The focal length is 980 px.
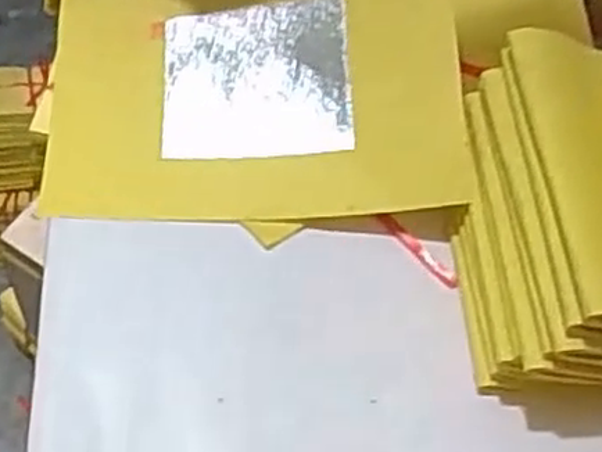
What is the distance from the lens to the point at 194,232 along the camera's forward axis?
0.523 meters

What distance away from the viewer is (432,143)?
1.715 ft

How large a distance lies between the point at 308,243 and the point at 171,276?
0.251ft

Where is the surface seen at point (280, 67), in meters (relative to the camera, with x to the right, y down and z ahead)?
(-0.011, -0.090, 0.556)

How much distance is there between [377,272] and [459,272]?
45 mm

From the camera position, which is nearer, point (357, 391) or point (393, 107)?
point (357, 391)

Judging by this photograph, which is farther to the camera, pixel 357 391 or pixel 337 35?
pixel 337 35

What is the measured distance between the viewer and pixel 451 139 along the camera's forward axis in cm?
52.3

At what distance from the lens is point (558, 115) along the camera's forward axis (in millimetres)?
473

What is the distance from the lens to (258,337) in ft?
1.609

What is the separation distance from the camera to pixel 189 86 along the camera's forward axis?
565 millimetres

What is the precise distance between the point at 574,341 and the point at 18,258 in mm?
480

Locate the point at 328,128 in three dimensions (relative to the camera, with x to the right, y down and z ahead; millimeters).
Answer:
(15, -54, 543)

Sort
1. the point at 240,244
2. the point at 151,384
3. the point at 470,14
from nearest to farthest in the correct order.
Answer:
the point at 151,384 → the point at 240,244 → the point at 470,14

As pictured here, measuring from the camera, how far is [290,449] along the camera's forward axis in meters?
0.468

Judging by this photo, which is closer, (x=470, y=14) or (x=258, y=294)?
(x=258, y=294)

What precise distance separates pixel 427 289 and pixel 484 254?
34mm

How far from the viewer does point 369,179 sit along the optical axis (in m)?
0.527

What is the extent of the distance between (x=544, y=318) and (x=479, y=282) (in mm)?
70

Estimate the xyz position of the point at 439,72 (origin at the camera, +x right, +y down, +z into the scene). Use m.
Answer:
(0.073, -0.082, 0.534)

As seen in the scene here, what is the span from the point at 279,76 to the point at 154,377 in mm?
188

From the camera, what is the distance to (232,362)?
0.482m

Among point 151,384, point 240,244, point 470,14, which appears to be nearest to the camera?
point 151,384
